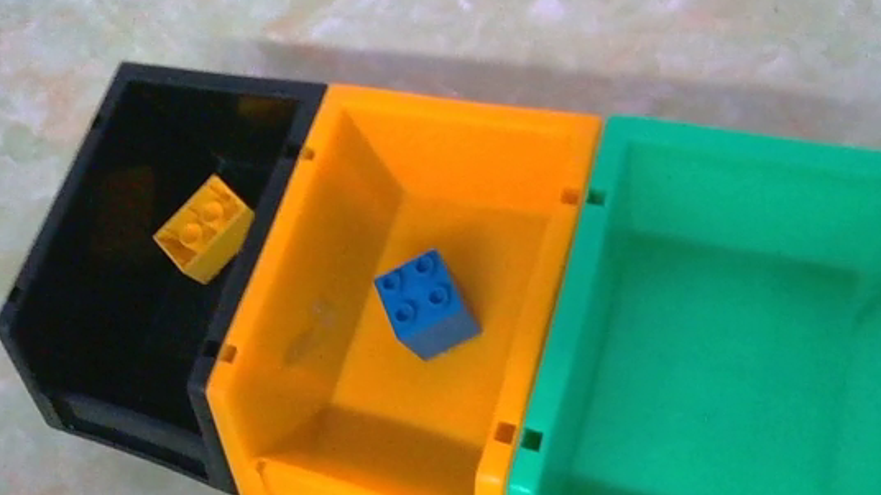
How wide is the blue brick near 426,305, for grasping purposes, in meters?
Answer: Approx. 0.032 meters.
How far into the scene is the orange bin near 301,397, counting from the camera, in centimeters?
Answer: Approx. 28.9 centimeters.
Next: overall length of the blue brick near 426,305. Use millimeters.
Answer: Approx. 45 millimeters.
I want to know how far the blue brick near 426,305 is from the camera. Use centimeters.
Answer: Approx. 27.6 centimeters.
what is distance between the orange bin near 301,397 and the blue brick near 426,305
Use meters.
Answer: Approx. 0.072 meters.
